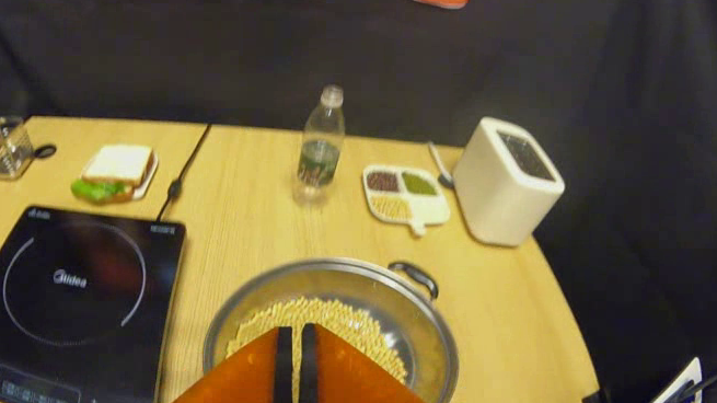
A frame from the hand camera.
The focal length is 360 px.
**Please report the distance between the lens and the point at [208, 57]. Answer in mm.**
614 mm

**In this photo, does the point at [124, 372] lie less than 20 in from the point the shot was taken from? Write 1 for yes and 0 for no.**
1

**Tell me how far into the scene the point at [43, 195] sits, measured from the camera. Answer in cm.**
41.7 cm

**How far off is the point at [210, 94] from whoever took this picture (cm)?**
69.4 cm

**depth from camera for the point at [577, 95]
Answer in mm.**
746 mm

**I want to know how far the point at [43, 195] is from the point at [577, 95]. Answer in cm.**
121.8 cm

